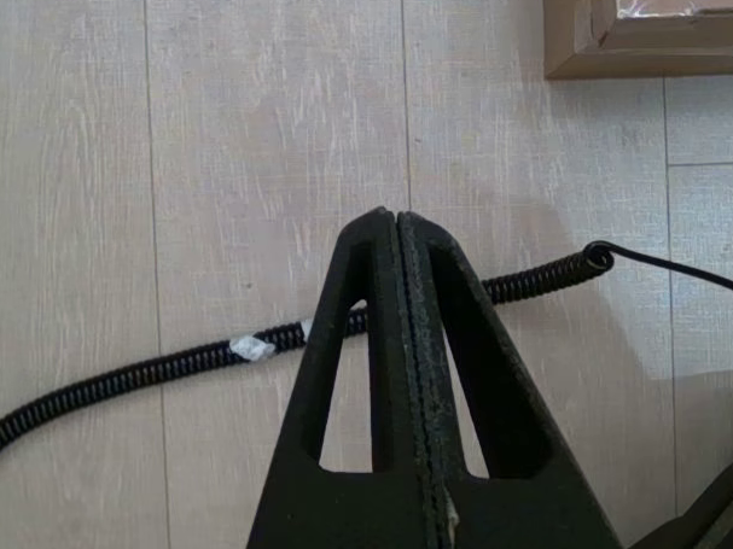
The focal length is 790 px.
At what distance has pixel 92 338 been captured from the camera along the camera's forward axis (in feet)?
1.958

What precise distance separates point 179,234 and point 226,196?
0.047 meters

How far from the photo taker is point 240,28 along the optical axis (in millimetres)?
578

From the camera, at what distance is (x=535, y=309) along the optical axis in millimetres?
597

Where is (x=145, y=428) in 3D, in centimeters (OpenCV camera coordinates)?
(-17.4, 12.0, 60.3)

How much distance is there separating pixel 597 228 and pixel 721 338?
125 mm

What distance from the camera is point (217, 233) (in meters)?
0.592

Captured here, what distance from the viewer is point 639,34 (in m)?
0.489

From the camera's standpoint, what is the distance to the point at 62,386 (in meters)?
0.600

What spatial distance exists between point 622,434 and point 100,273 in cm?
41.7

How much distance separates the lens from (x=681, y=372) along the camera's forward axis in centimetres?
59.9

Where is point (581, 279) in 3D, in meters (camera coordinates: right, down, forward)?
(0.149, 0.003, 0.559)

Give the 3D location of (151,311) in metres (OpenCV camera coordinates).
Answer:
(-0.167, 0.028, 0.596)

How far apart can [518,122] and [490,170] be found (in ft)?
0.134

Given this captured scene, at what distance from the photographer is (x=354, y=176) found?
58.9cm

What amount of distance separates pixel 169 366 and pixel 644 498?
14.79 inches

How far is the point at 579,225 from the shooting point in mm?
592

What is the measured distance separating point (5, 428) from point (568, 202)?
0.463 metres
